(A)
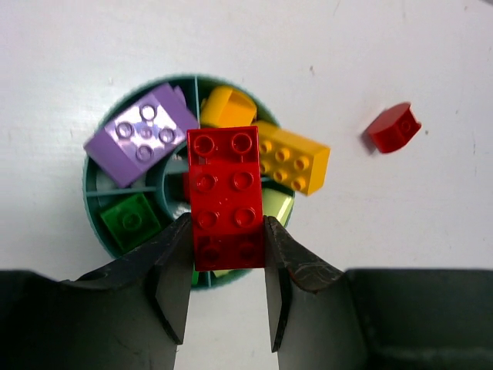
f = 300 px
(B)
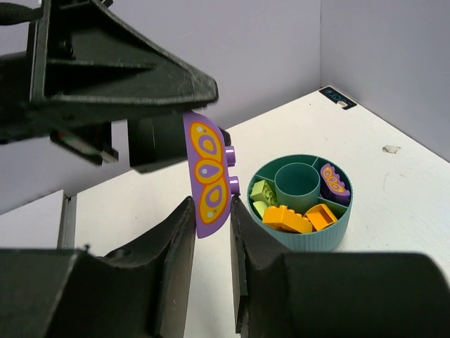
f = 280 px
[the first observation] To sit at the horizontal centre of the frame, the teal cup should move right.
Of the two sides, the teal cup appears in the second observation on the right.
